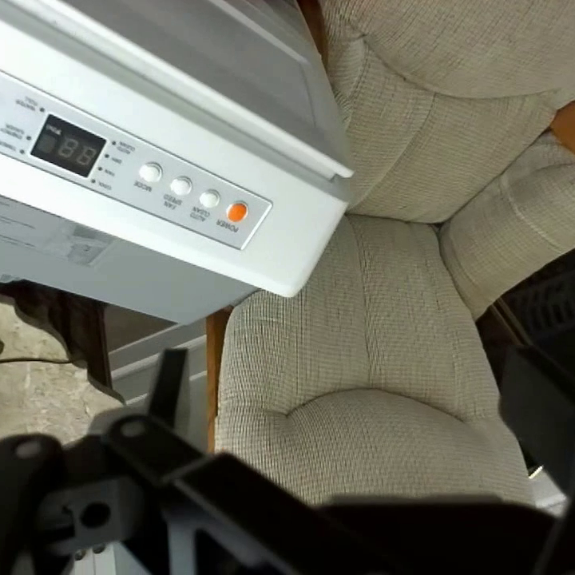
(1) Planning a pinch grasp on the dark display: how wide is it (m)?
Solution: 0.038
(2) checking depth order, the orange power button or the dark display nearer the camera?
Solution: dark display
